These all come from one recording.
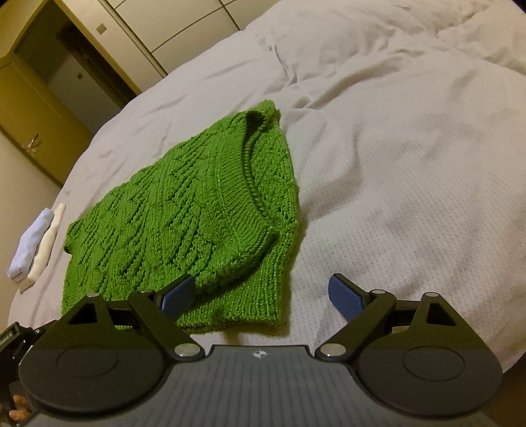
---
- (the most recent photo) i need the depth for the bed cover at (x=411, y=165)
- It's about 16 cm away.
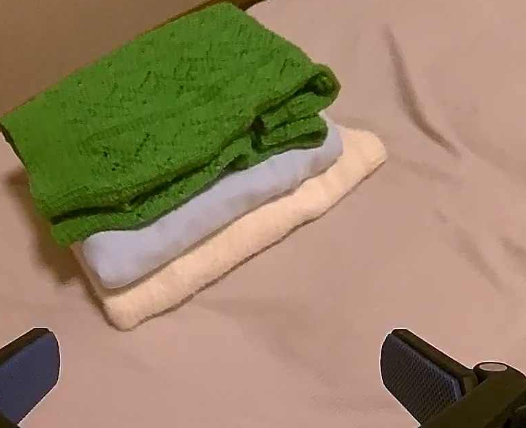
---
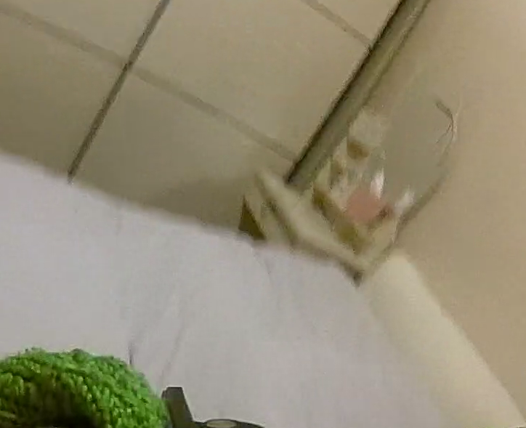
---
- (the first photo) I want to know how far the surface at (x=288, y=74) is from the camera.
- Maybe 40 cm.
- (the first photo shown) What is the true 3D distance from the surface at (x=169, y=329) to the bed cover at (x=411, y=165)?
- About 19 cm apart.
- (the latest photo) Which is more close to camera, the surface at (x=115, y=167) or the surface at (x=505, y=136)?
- The surface at (x=505, y=136) is nearer.
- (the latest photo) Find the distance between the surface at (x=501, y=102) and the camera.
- That's 176 cm.
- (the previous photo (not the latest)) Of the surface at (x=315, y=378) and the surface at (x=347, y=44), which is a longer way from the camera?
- The surface at (x=347, y=44) is the more distant one.
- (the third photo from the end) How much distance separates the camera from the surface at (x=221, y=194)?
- Its depth is about 21 cm.
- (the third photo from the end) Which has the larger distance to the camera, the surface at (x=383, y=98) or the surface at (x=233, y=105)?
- That's the surface at (x=233, y=105).
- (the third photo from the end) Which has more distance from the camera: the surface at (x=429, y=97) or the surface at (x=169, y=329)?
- The surface at (x=429, y=97) is farther.
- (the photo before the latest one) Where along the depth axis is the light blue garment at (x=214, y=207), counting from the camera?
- Depth: 44 cm.
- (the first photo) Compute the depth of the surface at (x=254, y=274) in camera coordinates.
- The camera is 17 cm from the surface at (x=254, y=274).
